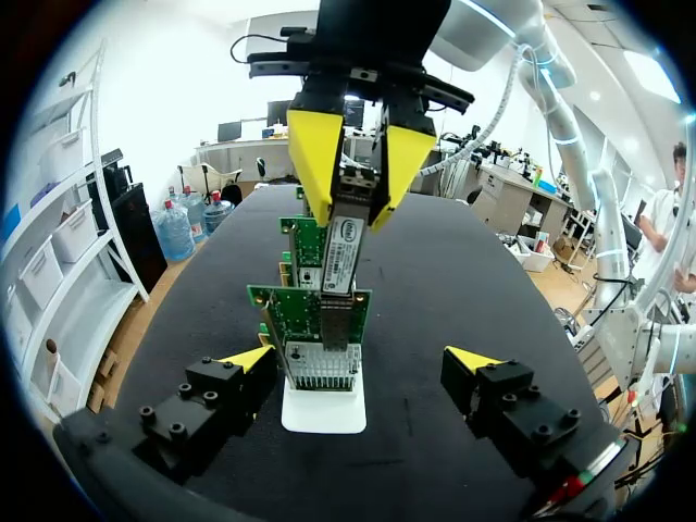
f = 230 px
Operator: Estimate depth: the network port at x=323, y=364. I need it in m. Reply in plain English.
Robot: It's 0.15m away.
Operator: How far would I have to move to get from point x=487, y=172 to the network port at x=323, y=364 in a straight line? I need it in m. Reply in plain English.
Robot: Best guess: 2.14m.
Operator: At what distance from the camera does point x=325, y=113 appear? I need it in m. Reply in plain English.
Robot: 0.10m.
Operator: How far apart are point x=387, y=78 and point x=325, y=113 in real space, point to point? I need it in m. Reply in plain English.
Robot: Looks like 0.06m.
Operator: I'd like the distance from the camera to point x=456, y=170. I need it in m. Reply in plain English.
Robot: Roughly 2.18m.
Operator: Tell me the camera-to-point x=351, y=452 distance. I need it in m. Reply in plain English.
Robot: I'd say 0.16m.
